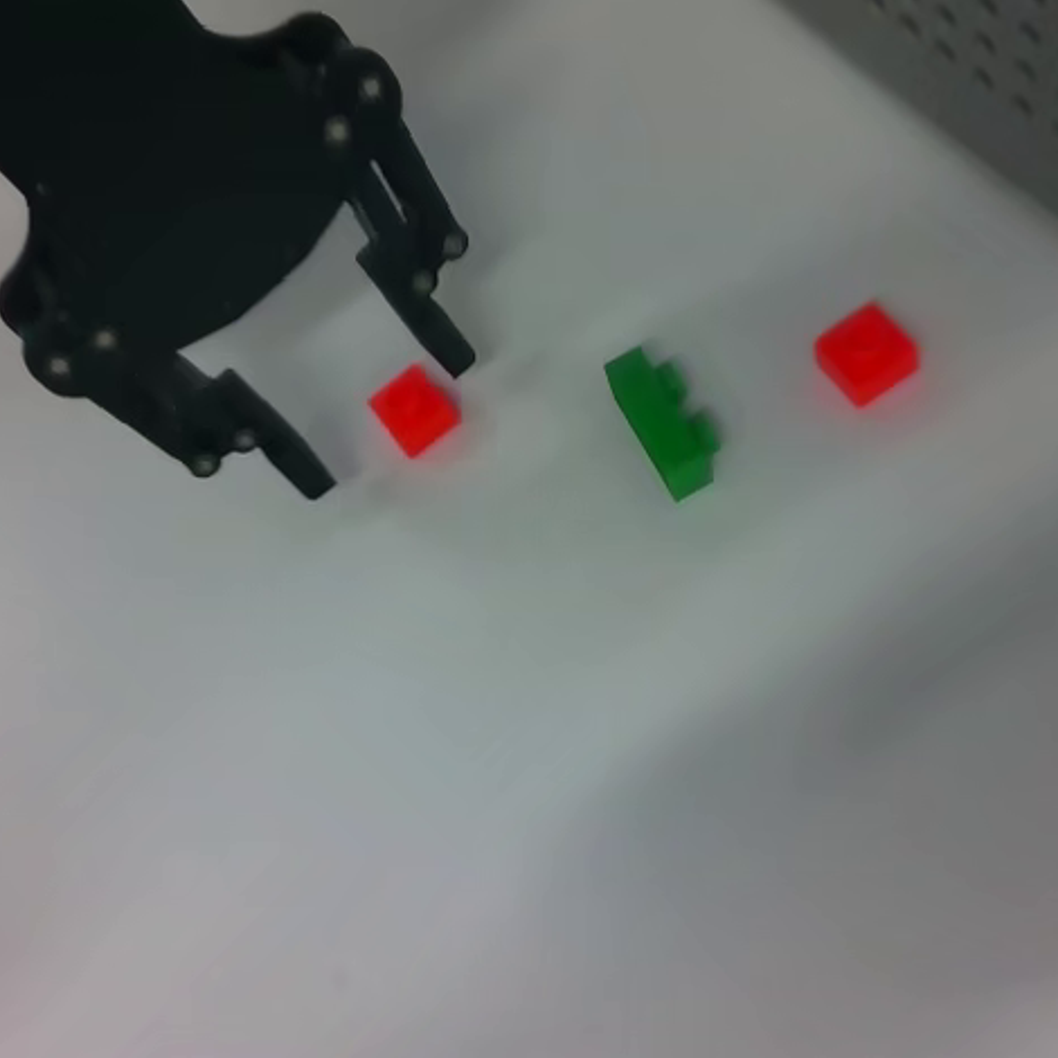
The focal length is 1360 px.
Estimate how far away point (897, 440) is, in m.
0.294
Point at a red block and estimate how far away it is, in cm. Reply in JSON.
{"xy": [870, 352], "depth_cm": 29.3}
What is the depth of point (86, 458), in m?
0.358
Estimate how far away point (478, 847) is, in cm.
28.9
